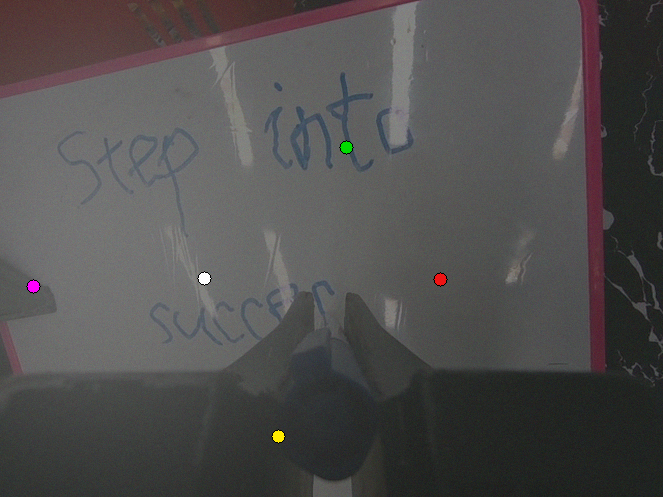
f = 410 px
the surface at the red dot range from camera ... 19.6 centimetres.
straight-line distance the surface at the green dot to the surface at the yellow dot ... 15.6 centimetres.
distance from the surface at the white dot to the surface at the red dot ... 12.5 centimetres.
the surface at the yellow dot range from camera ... 5.5 centimetres.
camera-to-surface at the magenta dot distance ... 24.1 centimetres.
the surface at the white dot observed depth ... 22.2 centimetres.
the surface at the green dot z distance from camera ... 19.2 centimetres.
